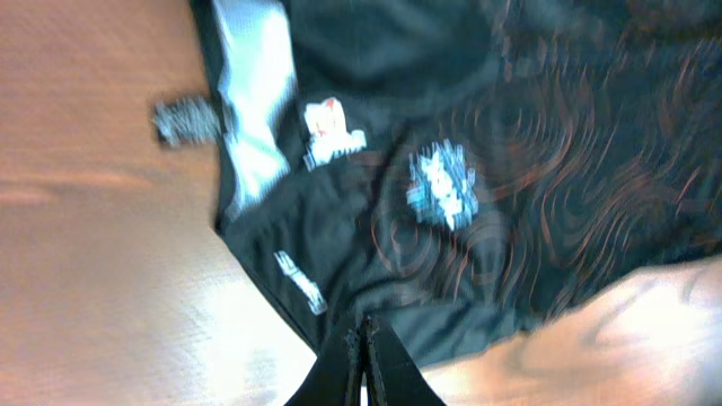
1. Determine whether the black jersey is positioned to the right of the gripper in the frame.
yes
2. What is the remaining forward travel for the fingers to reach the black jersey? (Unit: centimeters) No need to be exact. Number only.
26
